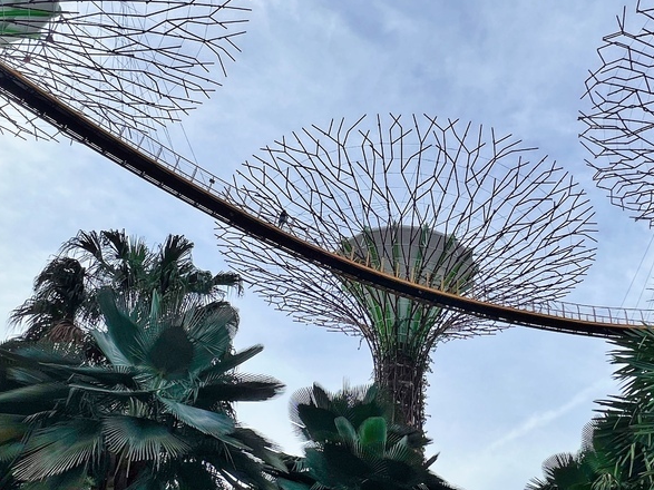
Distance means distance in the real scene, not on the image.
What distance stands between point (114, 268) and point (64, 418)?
9.07 meters

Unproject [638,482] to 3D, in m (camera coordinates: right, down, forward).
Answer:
(3.92, 2.99, 8.88)

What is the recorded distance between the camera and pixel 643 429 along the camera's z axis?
8.15m

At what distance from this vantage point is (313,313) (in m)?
23.1

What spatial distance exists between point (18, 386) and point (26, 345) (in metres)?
0.84

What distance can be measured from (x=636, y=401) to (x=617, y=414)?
0.53 m

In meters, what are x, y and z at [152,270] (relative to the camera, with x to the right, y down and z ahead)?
(-4.14, 0.56, 18.04)

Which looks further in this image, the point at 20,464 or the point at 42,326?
the point at 42,326

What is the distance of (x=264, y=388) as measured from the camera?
9.73 m

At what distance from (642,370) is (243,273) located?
15650 millimetres

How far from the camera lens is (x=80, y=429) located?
8.56 m

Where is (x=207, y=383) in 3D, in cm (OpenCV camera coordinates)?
(-145, 171, 939)

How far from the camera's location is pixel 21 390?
9.20 metres

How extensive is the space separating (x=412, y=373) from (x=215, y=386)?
35.5 feet

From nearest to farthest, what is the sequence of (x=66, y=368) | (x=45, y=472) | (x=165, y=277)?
(x=45, y=472)
(x=66, y=368)
(x=165, y=277)

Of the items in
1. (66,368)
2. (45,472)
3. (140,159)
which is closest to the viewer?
(45,472)

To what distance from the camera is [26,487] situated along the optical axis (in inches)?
339

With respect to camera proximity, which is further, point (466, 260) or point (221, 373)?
point (466, 260)

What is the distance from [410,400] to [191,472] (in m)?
11.1

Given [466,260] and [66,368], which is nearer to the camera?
[66,368]

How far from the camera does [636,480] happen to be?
9.35m

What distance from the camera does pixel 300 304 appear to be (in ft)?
75.3

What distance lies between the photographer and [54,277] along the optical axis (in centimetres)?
1759
